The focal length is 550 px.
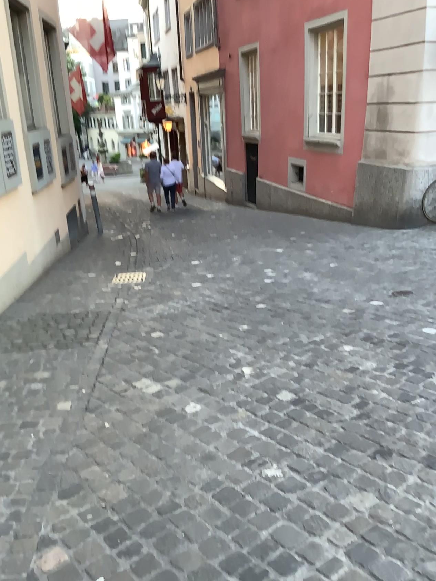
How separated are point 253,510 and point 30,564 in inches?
32.1

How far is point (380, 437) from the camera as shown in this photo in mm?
2600

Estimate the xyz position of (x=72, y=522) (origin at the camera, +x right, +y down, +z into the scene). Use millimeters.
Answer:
(-558, 892, 2129)

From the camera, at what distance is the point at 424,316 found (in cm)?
421

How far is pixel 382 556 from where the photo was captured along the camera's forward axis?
186 cm

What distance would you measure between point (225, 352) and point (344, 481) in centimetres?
164

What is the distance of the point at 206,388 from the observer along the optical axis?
3.25 meters

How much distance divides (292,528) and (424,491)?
1.86 feet

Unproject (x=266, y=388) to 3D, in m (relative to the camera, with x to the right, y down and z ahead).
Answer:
(0.28, 0.57, 3.19)

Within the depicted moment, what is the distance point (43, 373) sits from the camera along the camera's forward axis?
11.9ft

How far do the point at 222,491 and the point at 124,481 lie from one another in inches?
17.3

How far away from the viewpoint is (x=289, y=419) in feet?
9.23

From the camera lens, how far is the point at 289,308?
15.4 ft

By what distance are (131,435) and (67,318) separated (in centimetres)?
233

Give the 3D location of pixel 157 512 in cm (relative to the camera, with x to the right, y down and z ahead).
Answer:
(-23, 86, 215)

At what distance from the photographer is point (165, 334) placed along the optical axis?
425 centimetres

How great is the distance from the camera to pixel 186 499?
2216mm
